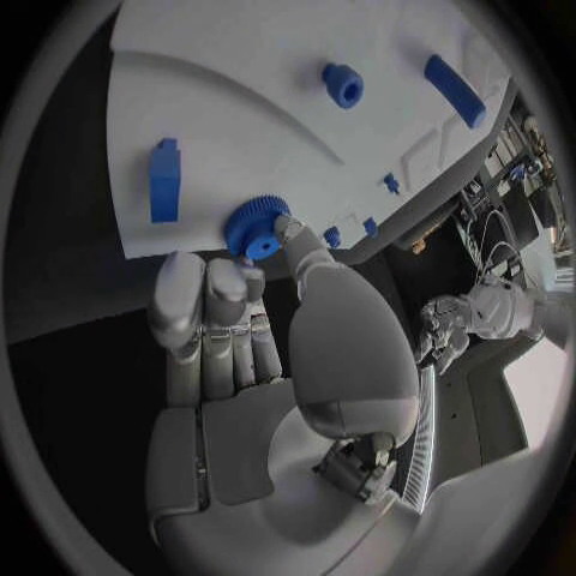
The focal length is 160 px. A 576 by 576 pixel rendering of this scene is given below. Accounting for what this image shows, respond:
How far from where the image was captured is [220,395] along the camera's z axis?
82mm

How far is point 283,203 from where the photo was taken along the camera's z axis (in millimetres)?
123

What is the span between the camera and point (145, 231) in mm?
83

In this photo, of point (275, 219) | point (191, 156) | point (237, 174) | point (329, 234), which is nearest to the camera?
point (191, 156)

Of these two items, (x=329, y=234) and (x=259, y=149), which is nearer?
(x=259, y=149)

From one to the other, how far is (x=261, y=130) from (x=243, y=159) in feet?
0.06

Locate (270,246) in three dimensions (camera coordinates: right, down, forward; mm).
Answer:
(-11, -29, 142)

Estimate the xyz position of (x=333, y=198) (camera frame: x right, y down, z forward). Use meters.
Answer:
(0.051, -0.074, 0.153)

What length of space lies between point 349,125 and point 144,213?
13.2cm

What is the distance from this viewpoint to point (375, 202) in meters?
0.20

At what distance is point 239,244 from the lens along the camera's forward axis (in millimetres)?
131

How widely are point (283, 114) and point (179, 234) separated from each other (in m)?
0.10

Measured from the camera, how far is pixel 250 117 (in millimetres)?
60

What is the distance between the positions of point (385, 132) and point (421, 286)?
9.036 feet

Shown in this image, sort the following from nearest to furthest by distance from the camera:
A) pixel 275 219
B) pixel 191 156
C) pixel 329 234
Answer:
pixel 191 156 → pixel 275 219 → pixel 329 234

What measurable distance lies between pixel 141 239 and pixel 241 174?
0.08 m

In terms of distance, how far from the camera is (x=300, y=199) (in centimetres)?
13.6

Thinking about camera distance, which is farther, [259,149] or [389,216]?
[389,216]

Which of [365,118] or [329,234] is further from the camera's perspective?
[329,234]

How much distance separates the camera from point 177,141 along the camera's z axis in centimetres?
5.1

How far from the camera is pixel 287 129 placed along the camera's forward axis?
7.3 centimetres

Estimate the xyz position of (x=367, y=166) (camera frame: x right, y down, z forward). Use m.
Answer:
(0.079, -0.091, 0.123)

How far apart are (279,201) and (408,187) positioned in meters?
0.21
